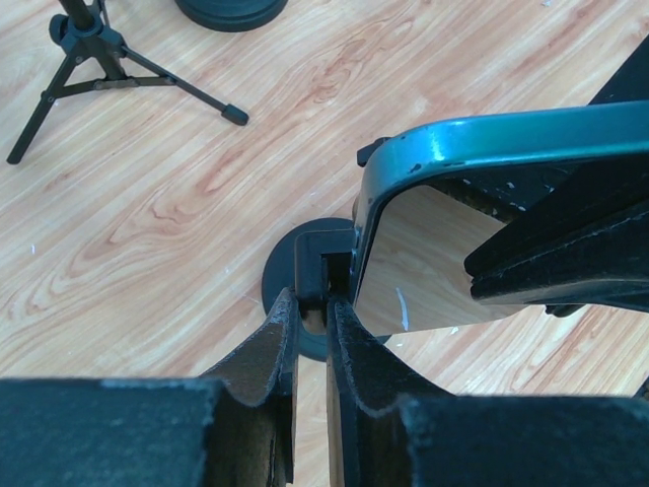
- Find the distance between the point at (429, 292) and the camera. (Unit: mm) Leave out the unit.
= 137
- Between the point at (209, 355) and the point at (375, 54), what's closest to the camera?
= point at (209, 355)
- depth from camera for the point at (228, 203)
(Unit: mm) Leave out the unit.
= 358
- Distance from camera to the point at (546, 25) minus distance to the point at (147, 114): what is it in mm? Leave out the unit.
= 66
